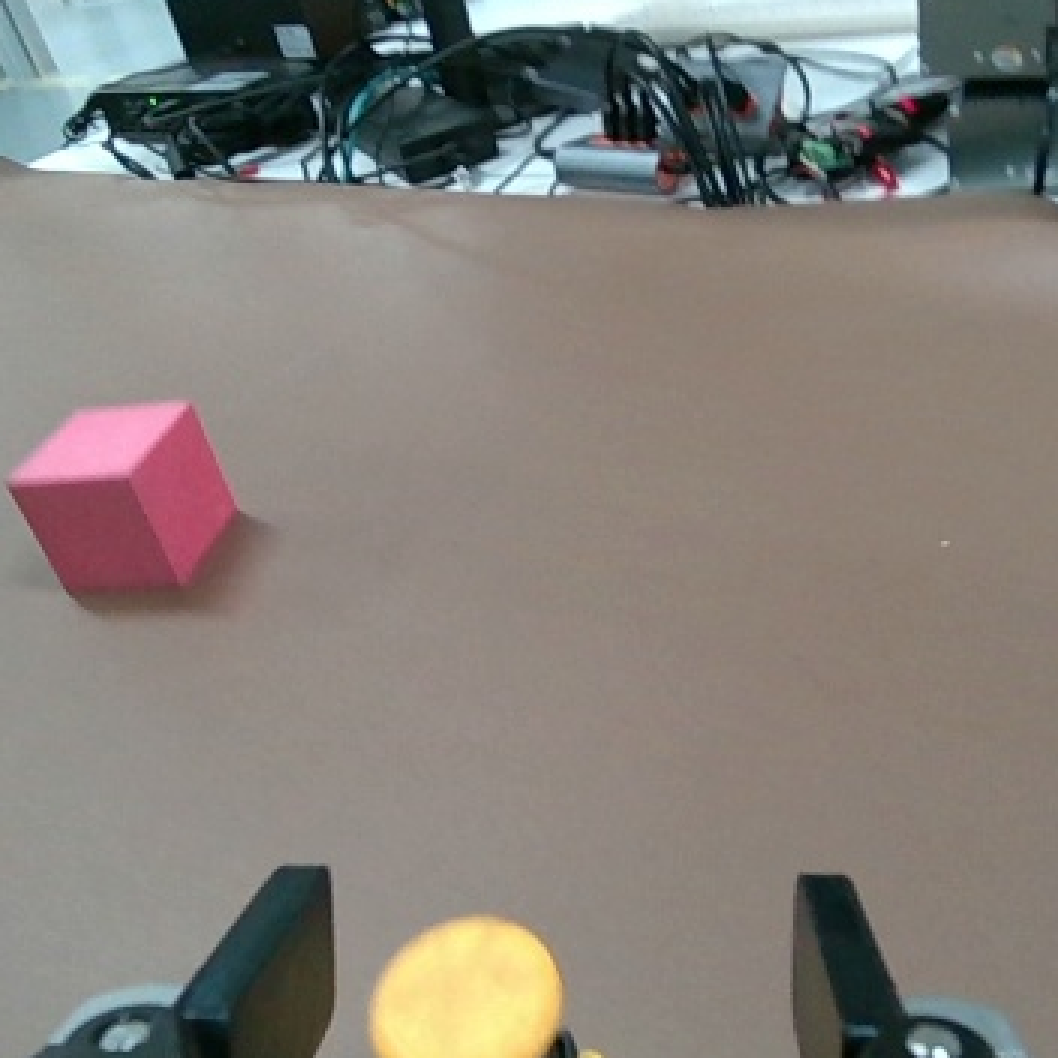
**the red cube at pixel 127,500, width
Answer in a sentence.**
The red cube at pixel 127,500 is roughly 7.9 cm across.

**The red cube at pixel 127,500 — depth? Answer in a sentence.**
The distance between the lens and the red cube at pixel 127,500 is 47.4 cm.

